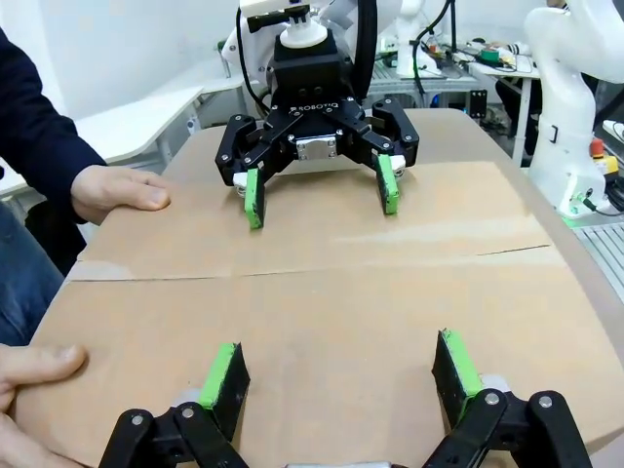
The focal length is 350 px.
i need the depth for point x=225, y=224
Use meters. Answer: ~0.251 m
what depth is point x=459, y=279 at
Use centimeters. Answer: ~18.3 cm
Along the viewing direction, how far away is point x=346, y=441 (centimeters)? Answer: ~12.2 cm
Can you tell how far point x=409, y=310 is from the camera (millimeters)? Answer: ~171 mm
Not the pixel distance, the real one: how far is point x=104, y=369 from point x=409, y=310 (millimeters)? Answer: ~164 mm
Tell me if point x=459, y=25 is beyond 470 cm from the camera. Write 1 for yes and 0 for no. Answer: 0
